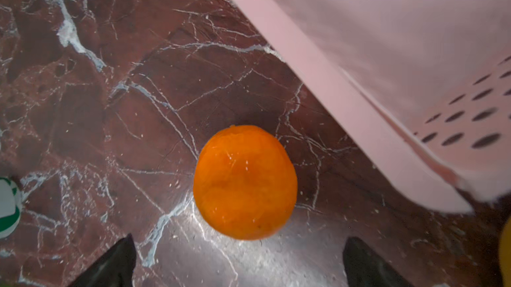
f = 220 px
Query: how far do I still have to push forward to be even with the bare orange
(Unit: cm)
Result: 3.3cm
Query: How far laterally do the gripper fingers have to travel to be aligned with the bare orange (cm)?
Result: Right 0.4cm
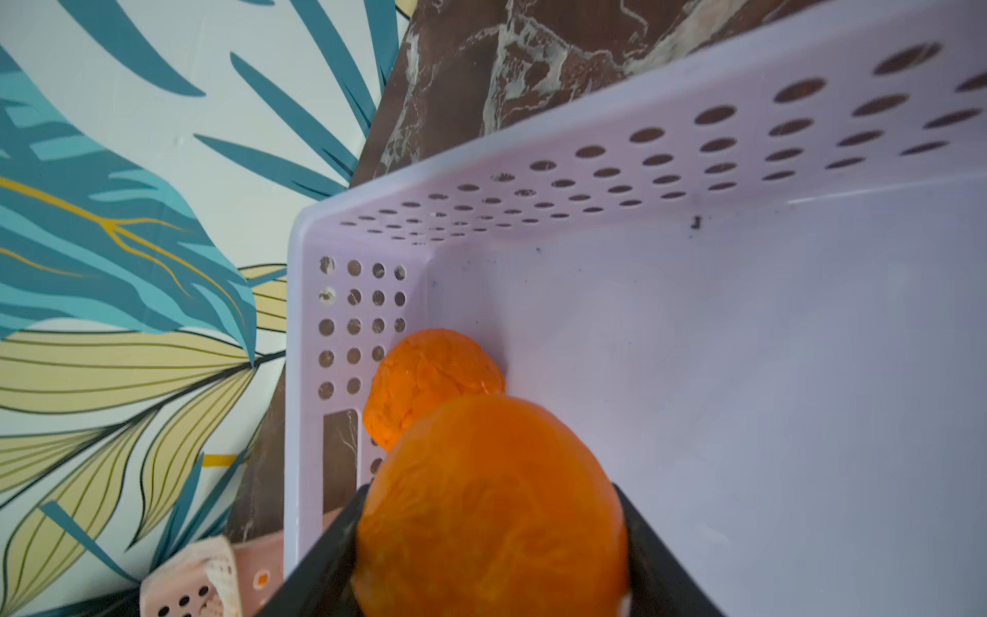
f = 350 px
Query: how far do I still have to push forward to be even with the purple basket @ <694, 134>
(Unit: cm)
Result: 3.4cm
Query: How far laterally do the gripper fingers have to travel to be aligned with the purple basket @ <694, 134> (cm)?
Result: Right 5.2cm
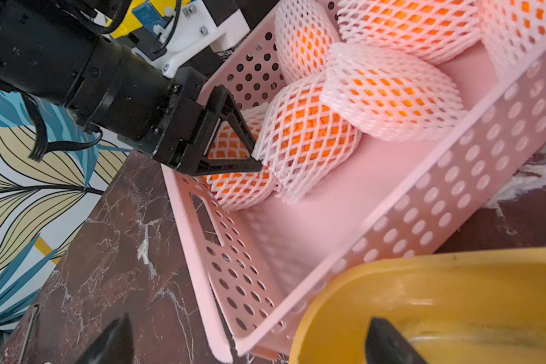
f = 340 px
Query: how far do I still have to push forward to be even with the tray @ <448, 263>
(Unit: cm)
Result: 4.7cm
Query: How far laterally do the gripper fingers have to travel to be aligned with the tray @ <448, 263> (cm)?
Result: Right 8.7cm
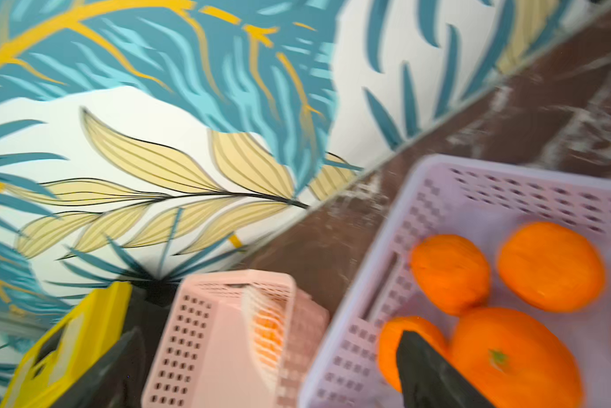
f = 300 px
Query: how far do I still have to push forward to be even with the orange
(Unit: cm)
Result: 6.2cm
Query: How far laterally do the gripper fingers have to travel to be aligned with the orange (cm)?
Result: Right 16.4cm
